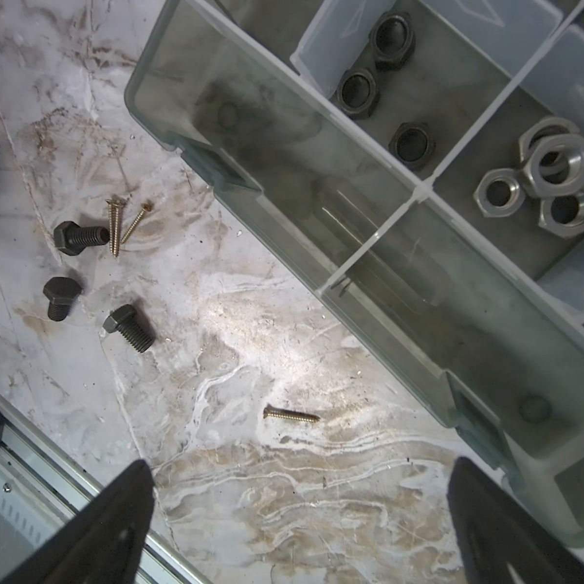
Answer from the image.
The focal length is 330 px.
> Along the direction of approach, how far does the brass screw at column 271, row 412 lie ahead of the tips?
0.109 m
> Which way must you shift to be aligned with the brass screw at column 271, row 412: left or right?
left
